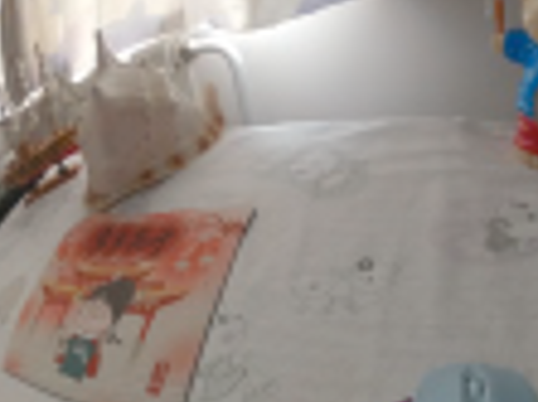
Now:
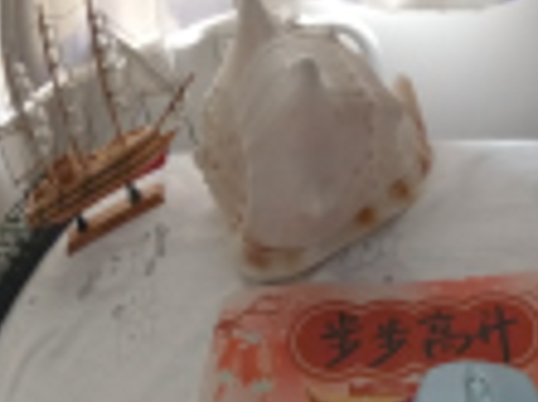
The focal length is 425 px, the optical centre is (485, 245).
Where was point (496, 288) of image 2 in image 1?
[180, 218]
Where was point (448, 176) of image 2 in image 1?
[213, 152]
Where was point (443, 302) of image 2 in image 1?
[151, 225]
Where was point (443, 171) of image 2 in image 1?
[214, 149]
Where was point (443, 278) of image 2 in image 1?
[160, 212]
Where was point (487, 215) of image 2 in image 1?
[212, 175]
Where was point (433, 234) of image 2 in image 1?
[175, 188]
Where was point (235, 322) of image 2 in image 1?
[72, 234]
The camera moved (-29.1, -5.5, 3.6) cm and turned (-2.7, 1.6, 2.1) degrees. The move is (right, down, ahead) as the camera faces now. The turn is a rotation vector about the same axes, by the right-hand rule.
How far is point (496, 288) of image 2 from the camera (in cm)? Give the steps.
Same point in image 1: (180, 218)
Lens distortion: too large to triangulate
Depth by eye ≈ 26.2 cm
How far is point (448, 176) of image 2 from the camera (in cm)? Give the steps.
Same point in image 1: (213, 152)
Lens distortion: too large to triangulate
Depth by eye ≈ 34.9 cm
